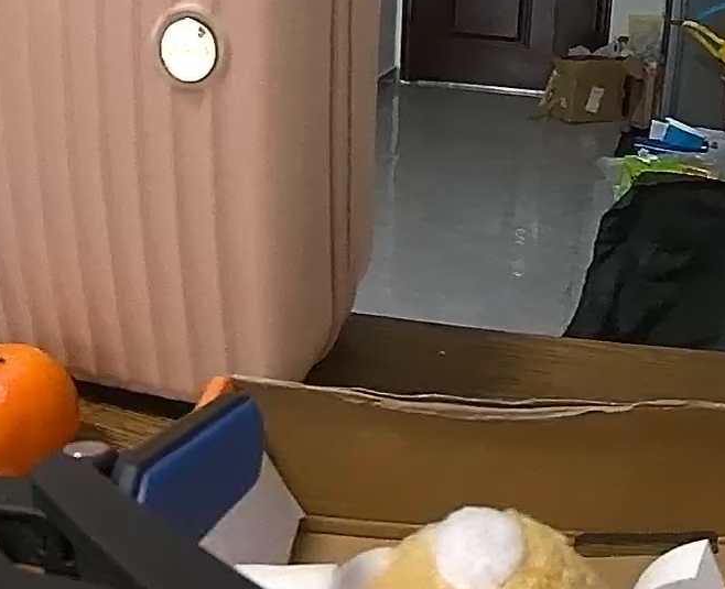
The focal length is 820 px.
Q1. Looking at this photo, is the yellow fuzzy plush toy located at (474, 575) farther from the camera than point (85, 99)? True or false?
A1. false

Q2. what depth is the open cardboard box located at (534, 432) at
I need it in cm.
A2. 28.9 cm

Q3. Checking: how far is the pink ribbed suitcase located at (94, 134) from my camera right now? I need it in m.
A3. 0.333 m

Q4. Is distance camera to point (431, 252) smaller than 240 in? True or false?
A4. true

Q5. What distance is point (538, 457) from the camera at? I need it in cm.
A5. 29.4 cm

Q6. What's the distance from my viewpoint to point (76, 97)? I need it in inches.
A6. 12.9 in

